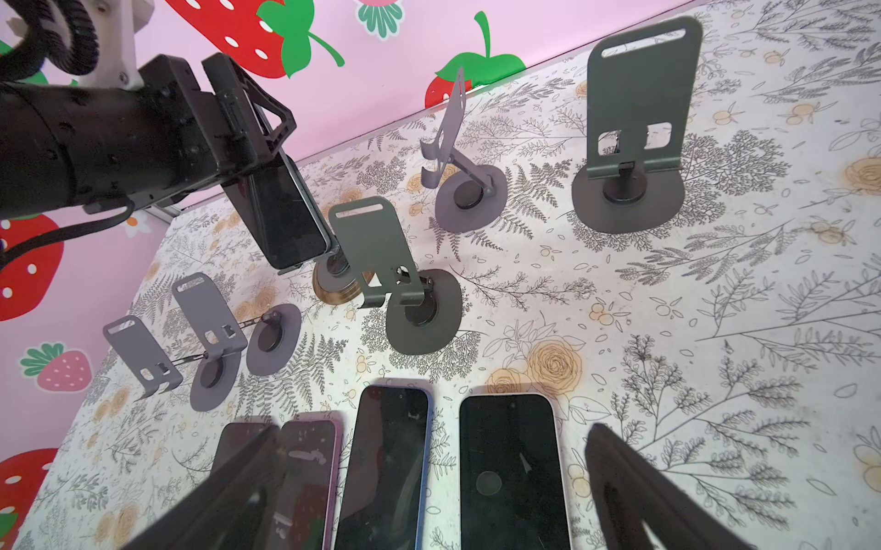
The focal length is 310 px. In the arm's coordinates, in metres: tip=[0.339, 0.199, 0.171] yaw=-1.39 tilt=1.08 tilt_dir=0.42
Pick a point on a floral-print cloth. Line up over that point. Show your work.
Floral-print cloth: pixel (695, 333)
Spot straight below the gripper: (524, 461)
Error right in the image ~ 0.124 m
Error up in the image ~ 0.067 m
Image right, in the arm's axes = (cos(yaw), sin(yaw)) = (cos(-1.39), sin(-1.39)) = (0.180, -0.984)
Image up, in the arm's axes = (-sin(yaw), cos(yaw)) = (0.984, 0.180)
Move = error right * image right + error up * image up = 0.124 * (0.180, -0.984) + 0.067 * (0.984, 0.180) = (0.088, -0.110) m
Target = tip + move = (0.339, 0.199) + (0.088, -0.110) = (0.427, 0.089) m
Distance to move = sqrt(0.088**2 + (-0.110)**2) = 0.141 m
Lined up before moving (within 0.02 m)? 0.141 >= 0.02, so no
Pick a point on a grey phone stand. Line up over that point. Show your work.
Grey phone stand: pixel (628, 188)
Spot straight below the gripper: (524, 461)
Error right in the image ~ 0.119 m
Error up in the image ~ 0.185 m
Image right, in the arm's axes = (cos(yaw), sin(yaw)) = (cos(-1.39), sin(-1.39)) = (0.180, -0.984)
Image up, in the arm's axes = (-sin(yaw), cos(yaw)) = (0.984, 0.180)
Move = error right * image right + error up * image up = 0.119 * (0.180, -0.984) + 0.185 * (0.984, 0.180) = (0.203, -0.084) m
Target = tip + move = (0.339, 0.199) + (0.203, -0.084) = (0.542, 0.115) m
Distance to move = sqrt(0.203**2 + (-0.084)**2) = 0.220 m
Lined up before moving (within 0.02 m)? 0.220 >= 0.02, so no
